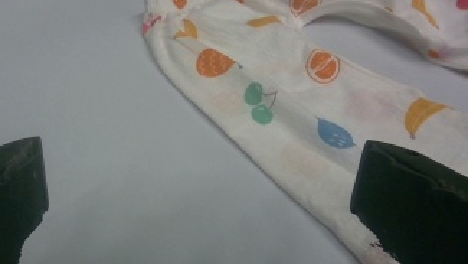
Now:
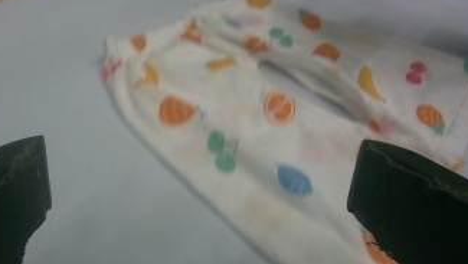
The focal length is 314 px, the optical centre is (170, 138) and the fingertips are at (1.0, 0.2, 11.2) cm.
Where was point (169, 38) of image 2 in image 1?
out of view
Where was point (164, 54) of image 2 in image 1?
[205, 11]
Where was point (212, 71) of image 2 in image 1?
[253, 28]
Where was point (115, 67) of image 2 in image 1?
[154, 22]
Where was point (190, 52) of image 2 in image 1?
[232, 10]
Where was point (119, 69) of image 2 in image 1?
[158, 24]
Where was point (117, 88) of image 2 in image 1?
[155, 42]
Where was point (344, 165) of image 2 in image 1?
[391, 124]
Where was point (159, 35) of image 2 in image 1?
out of view
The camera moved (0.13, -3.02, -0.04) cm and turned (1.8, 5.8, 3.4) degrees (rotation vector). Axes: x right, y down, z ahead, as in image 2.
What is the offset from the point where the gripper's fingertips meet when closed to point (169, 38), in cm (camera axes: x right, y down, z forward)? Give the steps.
Same point in image 1: out of view, so can't triangulate
Depth ≈ 30.9 cm
Right of the camera = (x − centre x) × depth ÷ focal length = (169 − 170) × 30.9 ÷ 314 = -0.1 cm
Down from the camera = (y − centre y) × depth ÷ focal length = (38 − 138) × 30.9 ÷ 314 = -9.8 cm
Offset = (right, down, depth) − fingertips = (-0.1, -9.8, 30.9) − (1.0, 0.2, 11.2) = (-1.1, -10.0, 19.7) cm
If I closed now, would that point be between the fingertips? no
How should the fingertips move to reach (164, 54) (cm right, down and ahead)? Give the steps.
Same point in image 1: (205, 11)
Lens distortion: small
Without the rotation = (205, 11) rotated by (-1.8, -5.8, -3.4) degrees = (166, 22)
Shift in y = 22 − 54 = -32 px
Pixels from centre = 22 − 138 = -116 px
Depth = (focal length × move down − pixels from centre × move ahead) ÷ shift = (314 × (-3.02) − (-116) × (-0.04)) ÷ (-32) = (-948.28 − 4.64) ÷ (-32) = -952.92 ÷ (-32) = 29.8 cm
Right of the camera = (x − centre x) × depth ÷ focal length = (164 − 170) × 29.8 ÷ 314 = -0.6 cm
Down from the camera = (y − centre y) × depth ÷ focal length = (54 − 138) × 29.8 ÷ 314 = -8.0 cm
Offset = (right, down, depth) − fingertips = (-0.6, -8.0, 29.8) − (1.0, 0.2, 11.2) = (-1.6, -8.2, 18.6) cm
If I closed now, would that point be between the fingertips? no
